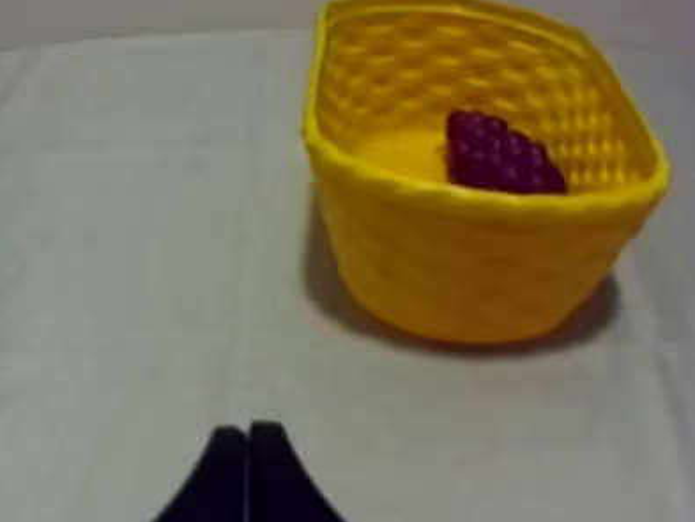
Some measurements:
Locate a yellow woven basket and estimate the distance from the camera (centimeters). (464, 266), 29.8 cm
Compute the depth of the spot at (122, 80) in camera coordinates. Roughly 53.9 cm.
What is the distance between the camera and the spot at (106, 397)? Roughly 31.3 cm.
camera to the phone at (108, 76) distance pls Not found.
